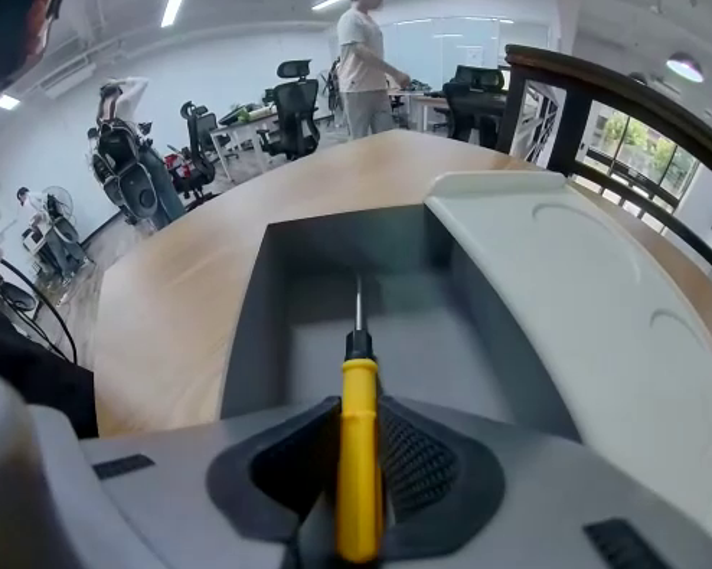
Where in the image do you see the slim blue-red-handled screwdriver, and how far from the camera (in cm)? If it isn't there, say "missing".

missing

How far away from the viewer does the open grey rectangular box located at column 254, row 334 sit? If it isn't there, say "missing".

11.1 centimeters

Give a pixel on a yellow-handled screwdriver, and its distance along the optical axis in cm. If it isn't there, say "missing".

column 359, row 419, 10.2 centimeters

From the surface at column 232, row 239, how far is the surface at column 454, row 226?

26.5 centimeters

